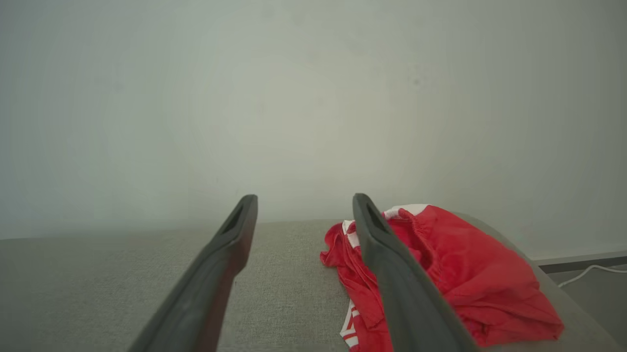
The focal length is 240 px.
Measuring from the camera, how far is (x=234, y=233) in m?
0.082

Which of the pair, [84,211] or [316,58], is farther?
[84,211]

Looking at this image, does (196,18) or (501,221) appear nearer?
(196,18)

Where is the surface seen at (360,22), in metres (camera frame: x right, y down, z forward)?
(0.083, -0.251, 0.387)

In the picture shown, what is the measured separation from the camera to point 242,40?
0.396 metres

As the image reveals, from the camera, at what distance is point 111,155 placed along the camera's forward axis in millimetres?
477

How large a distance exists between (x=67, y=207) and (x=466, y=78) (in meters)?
0.872

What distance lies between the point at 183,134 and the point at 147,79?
110 millimetres

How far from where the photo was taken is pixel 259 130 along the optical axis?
18.23 inches

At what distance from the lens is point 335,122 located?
45.9 centimetres

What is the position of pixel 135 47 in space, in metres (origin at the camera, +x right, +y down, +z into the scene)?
(-0.293, -0.217, 0.396)

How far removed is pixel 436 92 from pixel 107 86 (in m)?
0.598

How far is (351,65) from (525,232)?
1.943 feet

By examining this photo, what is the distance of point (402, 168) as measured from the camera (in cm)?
50.0

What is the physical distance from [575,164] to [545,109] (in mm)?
166

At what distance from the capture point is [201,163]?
48.9 cm

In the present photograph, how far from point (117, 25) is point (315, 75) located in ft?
1.102

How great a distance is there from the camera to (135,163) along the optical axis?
1.593ft

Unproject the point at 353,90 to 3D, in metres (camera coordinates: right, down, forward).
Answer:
(0.080, -0.153, 0.433)

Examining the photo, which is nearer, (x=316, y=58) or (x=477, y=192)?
(x=316, y=58)

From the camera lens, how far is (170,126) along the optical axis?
45.5 centimetres
